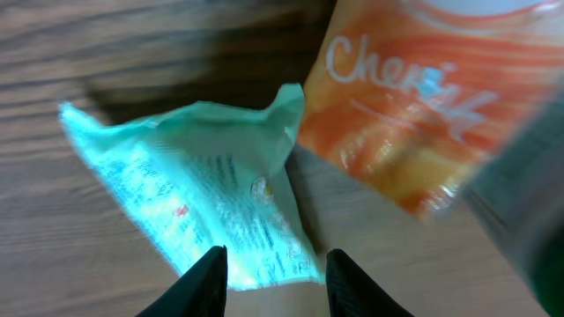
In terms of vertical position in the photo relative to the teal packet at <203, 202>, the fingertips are further down.
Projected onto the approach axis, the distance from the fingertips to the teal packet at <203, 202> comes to 0.7 in.
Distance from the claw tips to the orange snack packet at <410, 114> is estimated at 2.4 in.
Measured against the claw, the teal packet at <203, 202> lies left.
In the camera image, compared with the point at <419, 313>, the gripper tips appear higher.
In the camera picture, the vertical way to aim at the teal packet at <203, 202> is up.
